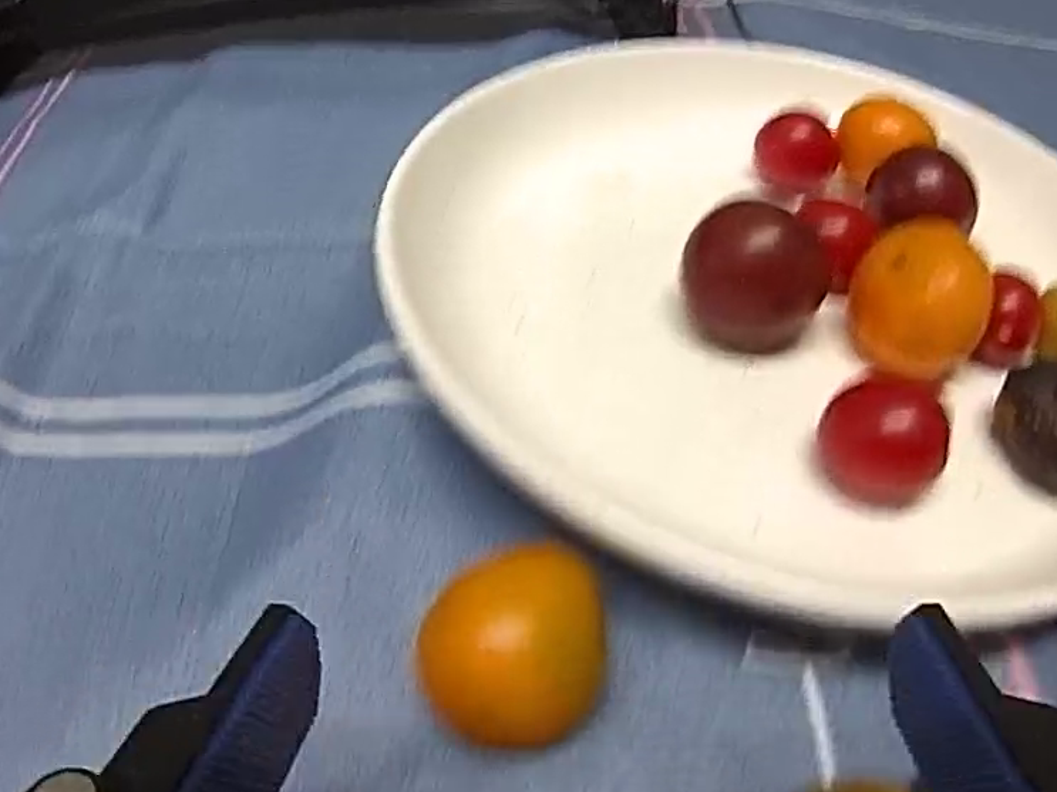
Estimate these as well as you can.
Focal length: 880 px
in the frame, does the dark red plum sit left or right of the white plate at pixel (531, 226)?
right
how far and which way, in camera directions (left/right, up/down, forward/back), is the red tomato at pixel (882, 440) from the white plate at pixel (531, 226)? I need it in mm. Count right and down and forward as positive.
+87, +63, -74
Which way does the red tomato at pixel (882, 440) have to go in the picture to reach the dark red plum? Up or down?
up
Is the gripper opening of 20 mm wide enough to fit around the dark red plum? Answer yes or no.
No
